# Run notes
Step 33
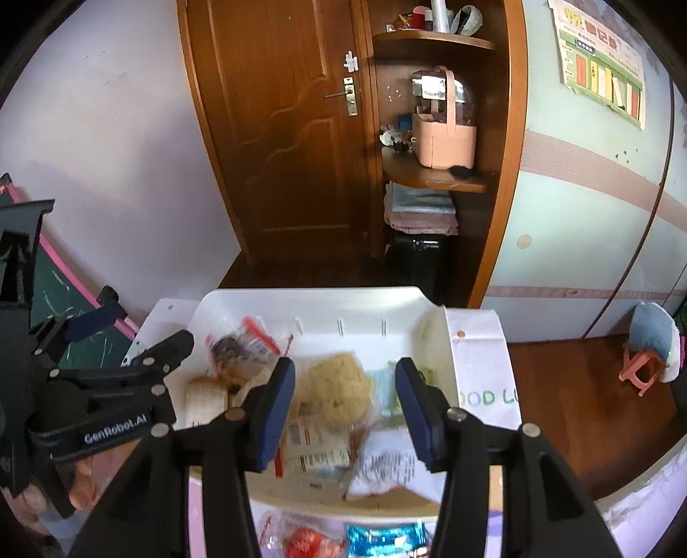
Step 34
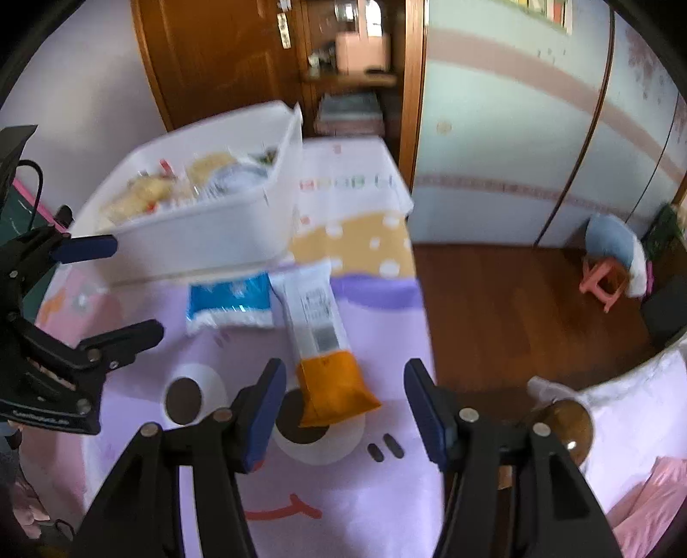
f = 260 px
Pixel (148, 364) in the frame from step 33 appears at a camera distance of 0.104 metres.
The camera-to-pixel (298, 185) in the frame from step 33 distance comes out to 1.280 metres.
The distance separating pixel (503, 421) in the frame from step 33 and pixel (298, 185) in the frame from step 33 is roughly 1.337 metres.
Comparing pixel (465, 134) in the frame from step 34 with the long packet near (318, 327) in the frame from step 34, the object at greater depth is pixel (465, 134) in the frame from step 34.
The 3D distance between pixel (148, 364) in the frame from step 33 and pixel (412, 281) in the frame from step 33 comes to 1.100 metres.
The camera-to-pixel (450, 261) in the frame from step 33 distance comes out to 1.014 metres.
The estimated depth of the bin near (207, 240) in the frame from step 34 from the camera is 0.195 metres.
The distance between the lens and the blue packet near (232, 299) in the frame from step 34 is 0.195 metres.
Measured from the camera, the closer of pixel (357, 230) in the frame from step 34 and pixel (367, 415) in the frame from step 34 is pixel (367, 415) in the frame from step 34.
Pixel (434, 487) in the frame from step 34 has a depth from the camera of 0.131 metres.
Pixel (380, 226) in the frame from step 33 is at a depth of 1.389 metres.
